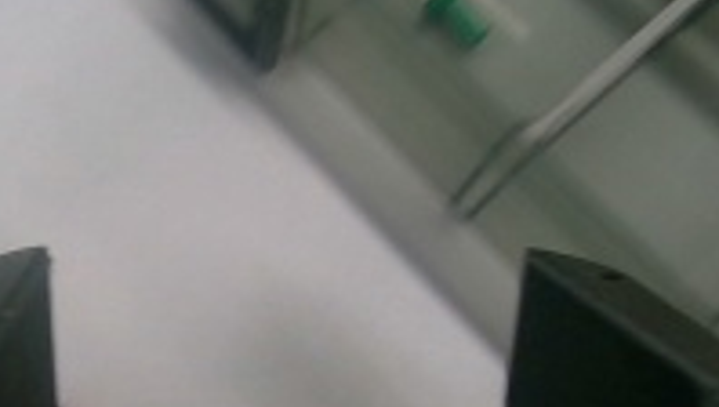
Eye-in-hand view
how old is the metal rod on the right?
Can't tell its age from a photo.
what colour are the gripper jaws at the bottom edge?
They're black or very dark grey.
Point (619, 139) — depth (inches)?
around 6.7 inches
What depth does the camera see the green pin at (455, 9) at (inches)?
around 6.7 inches
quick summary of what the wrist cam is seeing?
A blurry view of a pale flat surface on the left and a grey-green area on the right with a thin metal rod and a small green object, with dark gripper jaws at the bottom corners.
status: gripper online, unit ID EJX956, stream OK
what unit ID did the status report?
EJX956
